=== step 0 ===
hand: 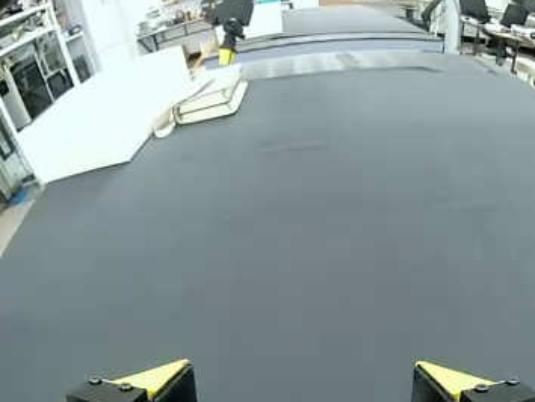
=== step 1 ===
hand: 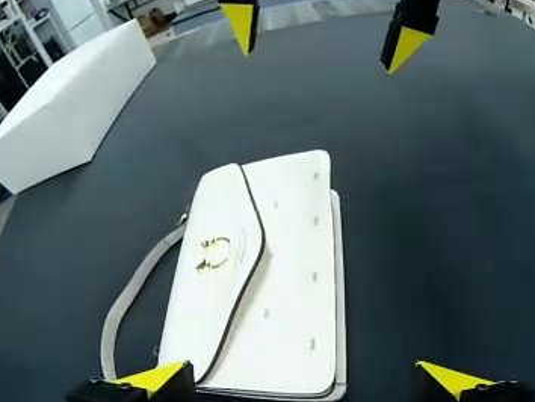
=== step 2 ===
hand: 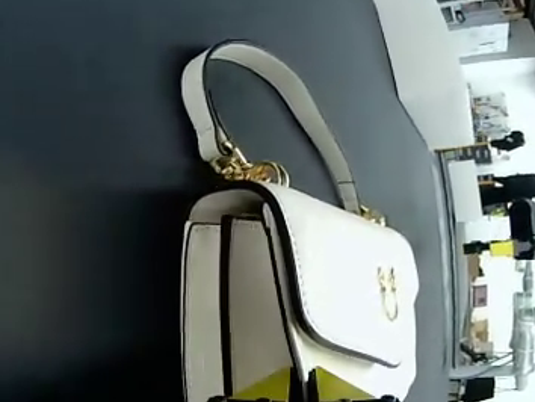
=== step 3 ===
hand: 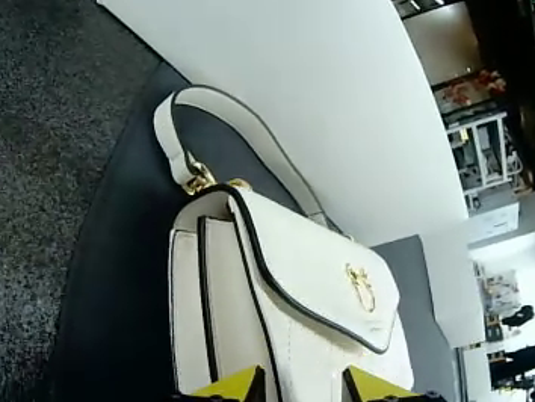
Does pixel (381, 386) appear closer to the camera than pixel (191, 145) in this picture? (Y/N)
Y
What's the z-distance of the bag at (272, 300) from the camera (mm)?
118
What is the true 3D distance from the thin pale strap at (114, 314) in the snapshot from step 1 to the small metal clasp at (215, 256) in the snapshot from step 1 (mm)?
155
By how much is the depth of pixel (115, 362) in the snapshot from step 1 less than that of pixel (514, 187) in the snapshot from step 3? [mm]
3444
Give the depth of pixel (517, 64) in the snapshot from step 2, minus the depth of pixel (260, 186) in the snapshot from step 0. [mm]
3204
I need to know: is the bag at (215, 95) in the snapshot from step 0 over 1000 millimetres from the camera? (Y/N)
N
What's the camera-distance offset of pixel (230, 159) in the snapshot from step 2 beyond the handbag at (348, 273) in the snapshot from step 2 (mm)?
25
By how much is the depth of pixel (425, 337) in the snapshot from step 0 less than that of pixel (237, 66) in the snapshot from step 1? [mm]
359
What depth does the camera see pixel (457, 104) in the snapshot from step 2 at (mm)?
544
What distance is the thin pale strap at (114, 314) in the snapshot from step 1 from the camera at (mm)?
293
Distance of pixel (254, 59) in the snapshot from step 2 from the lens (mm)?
194
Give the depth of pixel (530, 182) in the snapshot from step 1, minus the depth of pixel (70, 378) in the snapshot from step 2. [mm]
183
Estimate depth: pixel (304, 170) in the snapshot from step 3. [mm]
274
